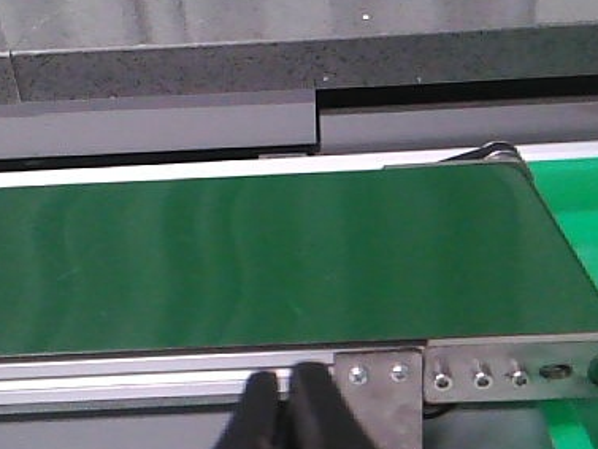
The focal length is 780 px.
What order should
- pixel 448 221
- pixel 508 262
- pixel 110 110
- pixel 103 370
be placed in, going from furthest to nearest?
pixel 110 110 > pixel 448 221 > pixel 508 262 > pixel 103 370

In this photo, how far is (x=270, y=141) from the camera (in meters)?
0.620

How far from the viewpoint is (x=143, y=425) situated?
0.365 m

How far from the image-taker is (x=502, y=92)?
611mm

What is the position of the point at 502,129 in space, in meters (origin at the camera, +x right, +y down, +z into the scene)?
(0.159, -0.075, 0.616)

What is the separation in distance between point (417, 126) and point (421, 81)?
4.7 centimetres

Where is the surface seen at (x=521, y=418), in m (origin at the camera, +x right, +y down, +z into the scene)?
(0.100, 0.087, 0.358)

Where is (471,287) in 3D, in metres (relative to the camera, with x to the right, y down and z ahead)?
(0.071, 0.026, 0.324)

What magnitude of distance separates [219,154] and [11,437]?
314 mm

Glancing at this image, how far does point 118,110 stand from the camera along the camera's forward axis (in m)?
0.600

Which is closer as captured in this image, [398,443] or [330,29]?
[398,443]

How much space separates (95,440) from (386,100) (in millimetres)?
359

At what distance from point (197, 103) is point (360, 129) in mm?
130

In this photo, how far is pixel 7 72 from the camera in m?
0.571

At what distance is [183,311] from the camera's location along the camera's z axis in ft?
1.049

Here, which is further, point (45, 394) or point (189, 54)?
point (189, 54)

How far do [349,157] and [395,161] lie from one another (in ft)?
0.123

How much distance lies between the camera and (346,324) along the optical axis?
0.307 m

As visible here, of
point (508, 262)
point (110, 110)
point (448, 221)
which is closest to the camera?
point (508, 262)

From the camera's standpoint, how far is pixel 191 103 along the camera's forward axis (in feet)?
1.961

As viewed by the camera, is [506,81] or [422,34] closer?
[422,34]

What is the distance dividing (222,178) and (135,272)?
9.6 centimetres

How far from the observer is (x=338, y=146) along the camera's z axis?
0.625 meters
